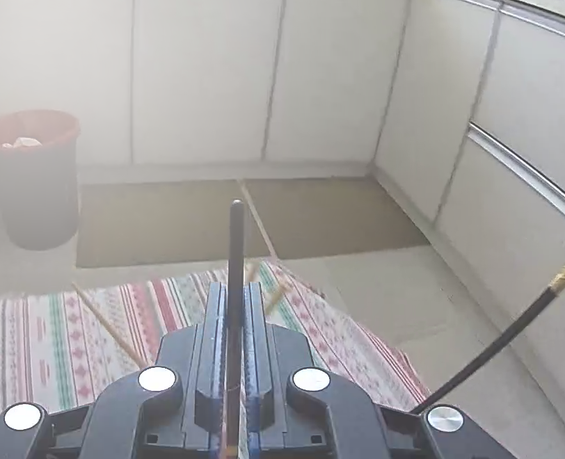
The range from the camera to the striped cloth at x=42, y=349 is 18.6 inches.
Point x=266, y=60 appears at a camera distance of 45.1 inches.
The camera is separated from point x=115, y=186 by 49.3 inches.
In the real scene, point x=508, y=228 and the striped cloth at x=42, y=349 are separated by 38.0 inches, point to point.
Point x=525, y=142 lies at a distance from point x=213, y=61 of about 32.6 inches.
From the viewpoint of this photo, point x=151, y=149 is 47.8 inches away.
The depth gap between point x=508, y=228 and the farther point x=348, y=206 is 17.9 inches.
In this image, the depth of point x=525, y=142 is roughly 33.1 inches.
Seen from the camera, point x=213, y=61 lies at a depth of 43.4 inches.
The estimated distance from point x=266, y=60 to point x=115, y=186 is 23.5 inches.
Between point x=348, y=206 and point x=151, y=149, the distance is 25.4 inches.
